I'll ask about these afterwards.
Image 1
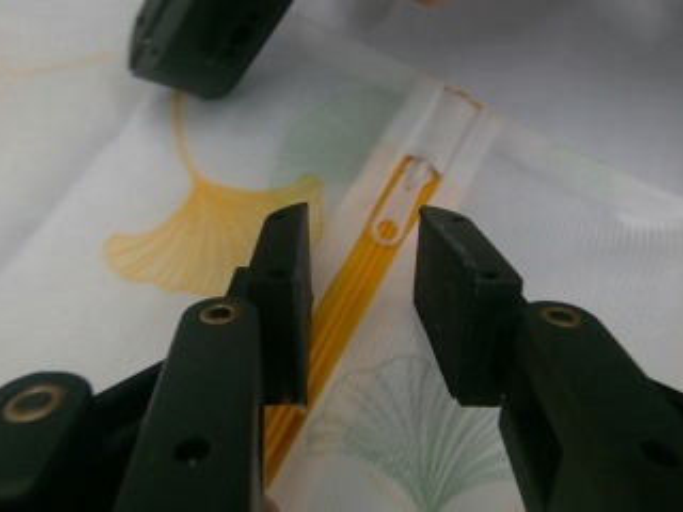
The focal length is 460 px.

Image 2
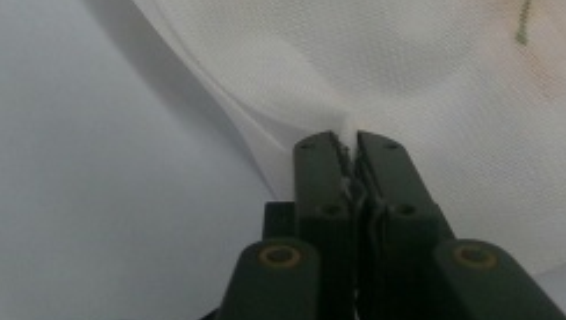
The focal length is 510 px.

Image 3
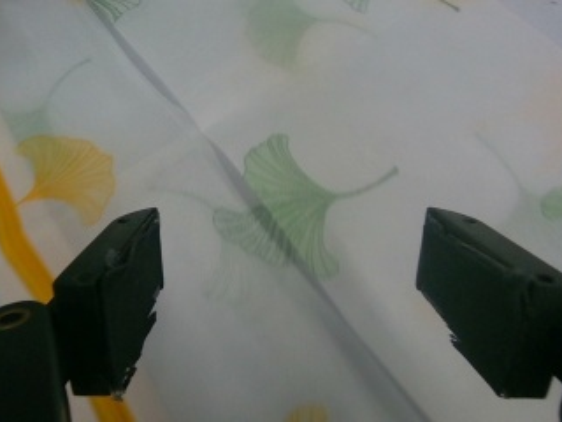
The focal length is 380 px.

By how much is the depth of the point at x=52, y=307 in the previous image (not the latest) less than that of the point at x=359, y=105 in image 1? 2.5 centimetres.
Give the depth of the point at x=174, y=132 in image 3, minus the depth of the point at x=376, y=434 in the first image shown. 5.0 centimetres.
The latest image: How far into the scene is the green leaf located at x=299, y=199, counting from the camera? 15.1 centimetres.
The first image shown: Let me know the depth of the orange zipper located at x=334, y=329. 11.4 centimetres.
